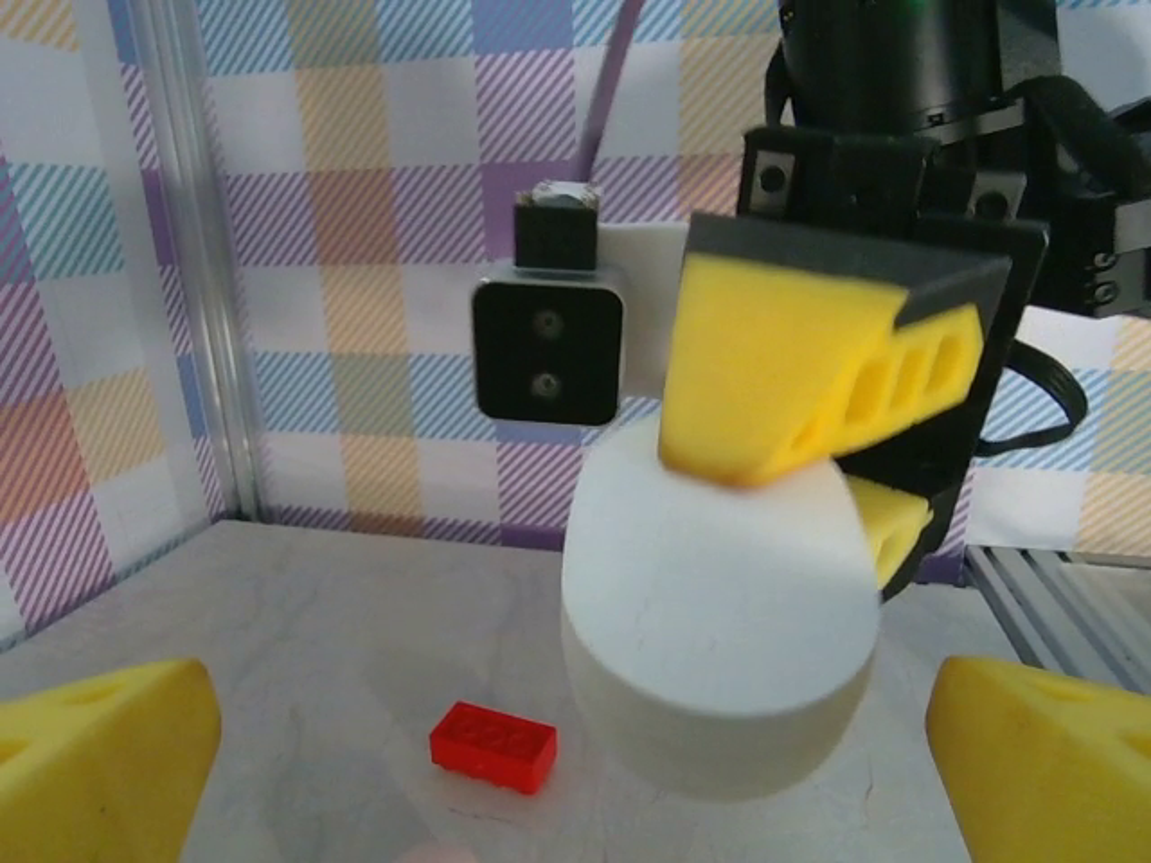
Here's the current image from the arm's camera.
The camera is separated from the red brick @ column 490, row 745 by 15.0 in.
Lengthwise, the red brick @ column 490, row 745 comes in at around 2.7 in.
